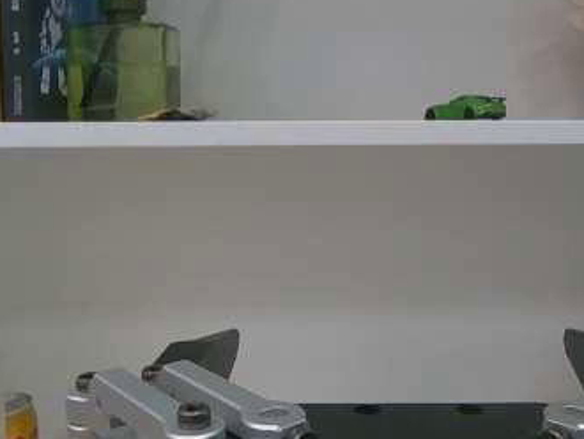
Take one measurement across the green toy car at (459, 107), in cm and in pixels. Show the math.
Physical span ~ 7.4 cm
Edge pixels: (429, 107), (505, 107)
Span in the image = 505 - 429 = 76 px
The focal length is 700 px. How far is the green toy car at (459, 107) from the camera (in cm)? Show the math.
Distance from the camera = focal length * physical span / span in the image = 700 * 7.4 / 76 = 68.2 cm
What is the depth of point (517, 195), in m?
0.786
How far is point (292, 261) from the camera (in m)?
0.773
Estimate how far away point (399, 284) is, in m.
0.783
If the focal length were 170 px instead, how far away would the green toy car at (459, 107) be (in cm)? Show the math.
Distance from the camera = focal length * physical span / span in the image = 170 * 7.4 / 76 = 16.6 cm
